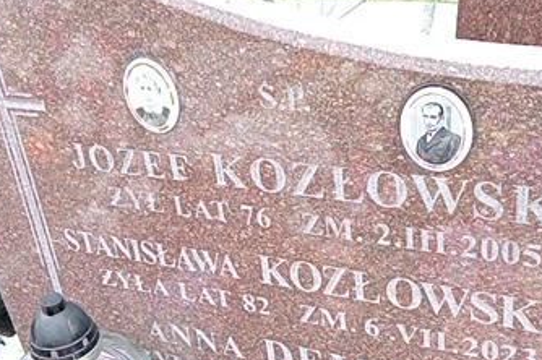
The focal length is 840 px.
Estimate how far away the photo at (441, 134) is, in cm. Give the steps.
Endpoints: (436, 85), (436, 172)
Actual span ≈ 9.3 cm
Span in the image = 172 − 85 = 87 px
Depth = focal length × actual span / span in the image = 840 × 9.3 / 87 = 89.8 cm
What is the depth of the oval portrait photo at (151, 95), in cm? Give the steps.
Endpoints: (138, 57), (164, 133)
Actual span ≈ 10.0 cm
Span in the image = √((164 − 138)² + (133 − 57)²) = 80 px
Depth = focal length × actual span / span in the image = 840 × 10.0 / 80 = 105.0 cm
